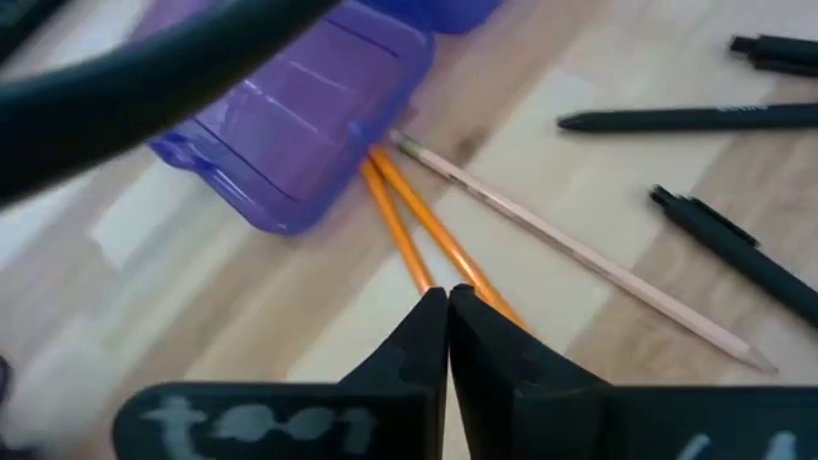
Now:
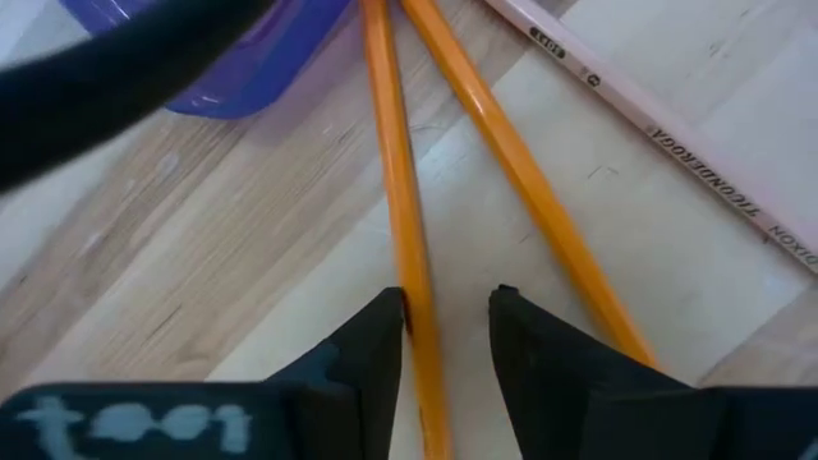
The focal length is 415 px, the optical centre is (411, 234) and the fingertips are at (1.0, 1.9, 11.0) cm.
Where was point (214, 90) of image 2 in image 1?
[282, 219]
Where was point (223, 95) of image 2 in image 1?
[291, 222]
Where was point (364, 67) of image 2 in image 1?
[369, 205]
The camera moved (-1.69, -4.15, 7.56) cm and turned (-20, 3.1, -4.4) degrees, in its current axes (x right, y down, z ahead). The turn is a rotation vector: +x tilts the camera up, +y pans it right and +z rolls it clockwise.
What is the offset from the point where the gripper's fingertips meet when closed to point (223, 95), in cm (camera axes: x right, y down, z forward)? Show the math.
Same point in image 1: (291, 222)
Lens distortion: small
Corrected for the turn = (291, 222) rotated by (20, -3.1, 4.4) degrees = (263, 56)
Disparity in x = 263 − 223 = 40 px
Pixels from centre = 263 − 411 = -148 px
Depth = (focal length × move right − pixels from centre × move ahead) / disparity = (415 × (-1.69) − (-148) × 7.56) / 40 = (-701.35 − (-1118.88)) / 40 = 417.53 / 40 = 10.4 cm
Right of the camera = (x − centre x) × depth / focal length = (223 − 411) × 10.4 / 415 = -4.7 cm
Down from the camera = (y − centre y) × depth / focal length = (95 − 234) × 10.4 / 415 = -3.5 cm
Offset = (right, down, depth) − fingertips = (-4.7, -3.5, 10.4) − (1.0, 1.9, 11.0) = (-5.7, -5.4, -0.6) cm
Between the fingers? no
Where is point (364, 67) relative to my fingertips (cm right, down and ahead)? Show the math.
Same point in image 1: (369, 205)
Lens distortion: small, but there's too little parallax to triangulate reliably
Depth ≈ 10.9 cm
Right of the camera = (x − centre x) × depth / focal length = (364 − 411) × 10.9 / 415 = -1.2 cm
Down from the camera = (y − centre y) × depth / focal length = (67 − 234) × 10.9 / 415 = -4.4 cm
Offset = (right, down, depth) − fingertips = (-1.2, -4.4, 10.9) − (1.0, 1.9, 11.0) = (-2.2, -6.3, -0.1) cm
Between the fingers? no
